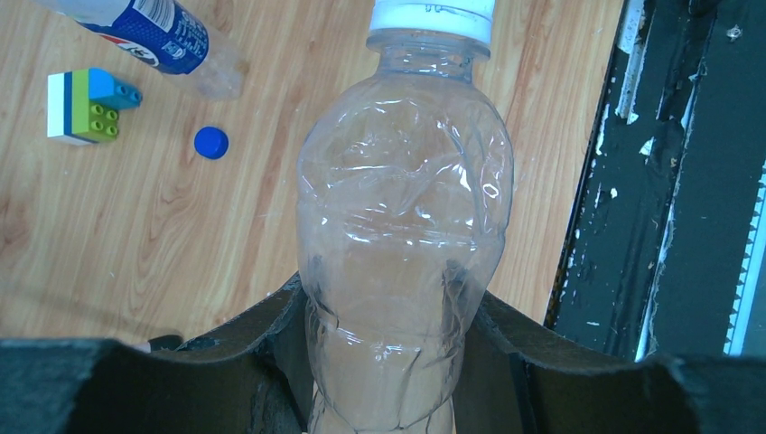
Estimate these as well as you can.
Question: Does the blue cap stretch wider than 1 cm? Write 1 for yes and 0 for no.
Answer: 1

Question: Camera distance of the bottle at (403, 208), in cm? No need to be exact.
Answer: 9 cm or so.

Question: How far does the blue cap lie from the point of view of this shot, in cm? No need to be exact.
Answer: The camera is 37 cm from the blue cap.

